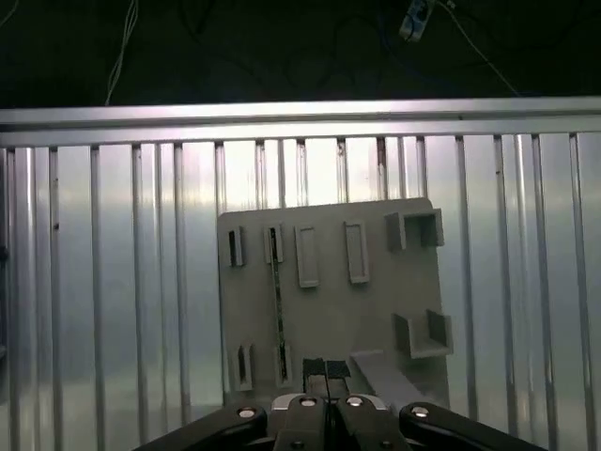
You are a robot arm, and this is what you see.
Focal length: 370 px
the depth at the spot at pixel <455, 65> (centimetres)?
123.1 centimetres

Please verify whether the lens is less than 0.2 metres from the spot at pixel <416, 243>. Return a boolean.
false

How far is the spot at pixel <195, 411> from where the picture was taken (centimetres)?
34.7 centimetres

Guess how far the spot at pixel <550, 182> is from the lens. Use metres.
0.372 metres

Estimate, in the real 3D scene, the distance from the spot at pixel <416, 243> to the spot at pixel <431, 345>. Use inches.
3.7 inches

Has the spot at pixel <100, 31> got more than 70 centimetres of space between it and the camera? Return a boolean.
true

